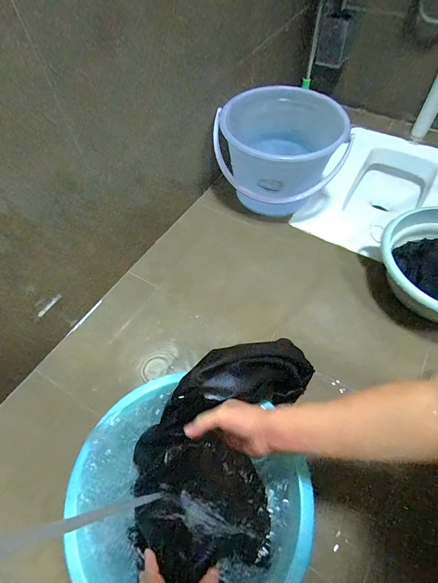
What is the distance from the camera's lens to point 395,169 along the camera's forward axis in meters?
1.068

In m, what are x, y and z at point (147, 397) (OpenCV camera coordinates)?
(-0.118, 0.175, 0.534)

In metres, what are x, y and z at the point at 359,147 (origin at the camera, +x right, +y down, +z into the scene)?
(0.455, -0.468, 1.052)

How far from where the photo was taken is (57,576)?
1.682ft

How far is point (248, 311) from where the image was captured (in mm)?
740

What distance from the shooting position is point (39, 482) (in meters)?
0.580

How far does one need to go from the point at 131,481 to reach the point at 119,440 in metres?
0.062

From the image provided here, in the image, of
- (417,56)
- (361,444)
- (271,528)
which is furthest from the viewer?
(417,56)

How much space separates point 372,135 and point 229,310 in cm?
80.6

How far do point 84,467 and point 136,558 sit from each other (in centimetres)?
14.4

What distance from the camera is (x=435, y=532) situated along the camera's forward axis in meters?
0.493

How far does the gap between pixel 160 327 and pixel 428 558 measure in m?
0.607

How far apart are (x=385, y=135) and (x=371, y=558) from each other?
1124mm

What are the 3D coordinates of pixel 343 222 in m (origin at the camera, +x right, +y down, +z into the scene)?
(0.457, -0.252, 1.186)

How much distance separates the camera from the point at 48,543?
0.532 metres

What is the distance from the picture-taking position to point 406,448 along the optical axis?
340 millimetres

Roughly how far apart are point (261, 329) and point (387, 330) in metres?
0.280

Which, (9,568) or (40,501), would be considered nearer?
(9,568)

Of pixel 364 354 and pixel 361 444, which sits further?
pixel 364 354

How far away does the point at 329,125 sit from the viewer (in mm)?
869

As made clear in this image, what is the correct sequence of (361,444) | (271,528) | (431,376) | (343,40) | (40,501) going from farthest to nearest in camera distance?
1. (343,40)
2. (431,376)
3. (40,501)
4. (271,528)
5. (361,444)

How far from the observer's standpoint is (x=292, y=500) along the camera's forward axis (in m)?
0.476

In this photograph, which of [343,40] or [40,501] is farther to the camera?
[343,40]
